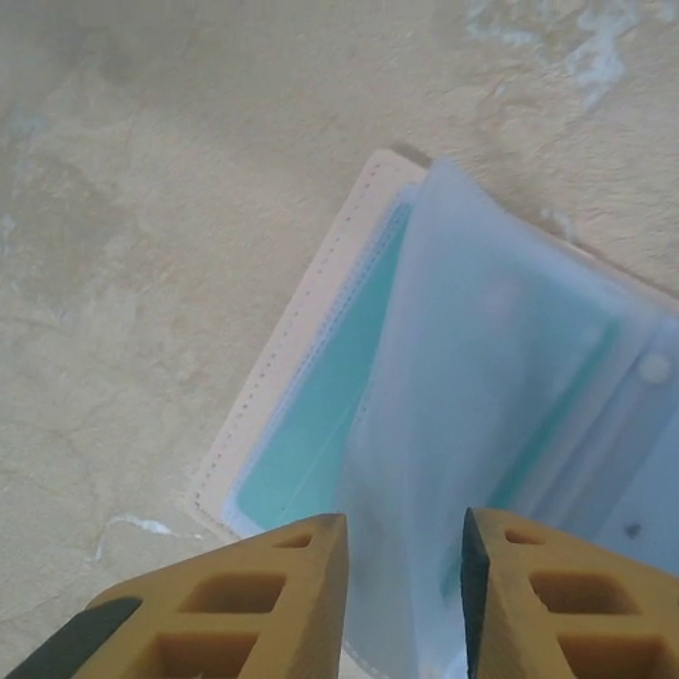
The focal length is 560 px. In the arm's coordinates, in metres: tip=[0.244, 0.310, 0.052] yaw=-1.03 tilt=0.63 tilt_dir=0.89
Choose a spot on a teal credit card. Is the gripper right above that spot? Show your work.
Teal credit card: at (303, 439)
Spot straight below the gripper: (446, 503)
Gap right in the picture ≈ -0.038 m
Gap up in the picture ≈ 0.014 m
Picture right, in the arm's axes = (cos(yaw), sin(yaw)) = (cos(-1.03), sin(-1.03)) = (0.515, -0.857)
Picture up, in the arm's axes = (-sin(yaw), cos(yaw)) = (0.857, 0.515)
Move = gap right × picture right + gap up × picture up = -0.038 × (0.515, -0.857) + 0.014 × (0.857, 0.515) = (-0.008, 0.040) m
Goal = tip + move = (0.244, 0.310) + (-0.008, 0.040) = (0.236, 0.350) m
Length of the move = √((-0.008)² + 0.040²) = 0.041 m
Lined up (within 0.02 m)? 0.041 ≥ 0.02, so no
